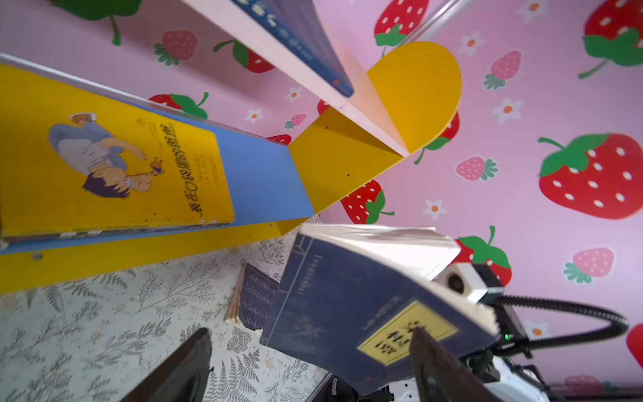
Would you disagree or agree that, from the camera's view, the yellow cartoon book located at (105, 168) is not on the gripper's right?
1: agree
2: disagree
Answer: 1
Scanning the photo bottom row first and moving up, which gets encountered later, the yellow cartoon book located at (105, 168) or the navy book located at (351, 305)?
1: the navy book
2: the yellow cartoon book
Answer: 2
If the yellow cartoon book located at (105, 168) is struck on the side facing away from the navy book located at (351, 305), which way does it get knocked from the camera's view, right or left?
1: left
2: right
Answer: 2
